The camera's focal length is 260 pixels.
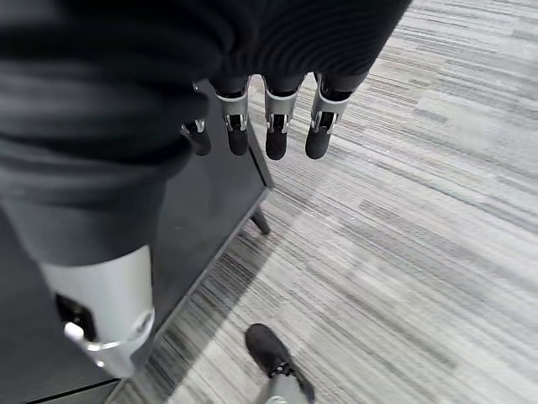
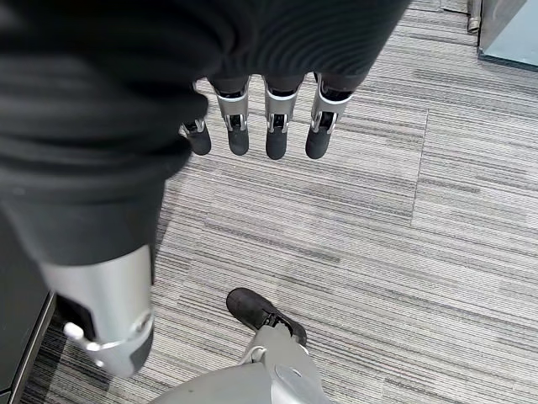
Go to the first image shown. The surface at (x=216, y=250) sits 17 inches from the camera.
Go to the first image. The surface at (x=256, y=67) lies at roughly 3 inches from the camera.
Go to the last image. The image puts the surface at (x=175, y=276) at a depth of 24 inches.
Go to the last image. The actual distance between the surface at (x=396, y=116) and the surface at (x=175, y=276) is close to 25 inches.
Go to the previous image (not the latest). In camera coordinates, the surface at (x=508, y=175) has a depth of 23 inches.
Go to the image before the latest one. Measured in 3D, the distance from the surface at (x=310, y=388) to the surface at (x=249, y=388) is 5 inches.
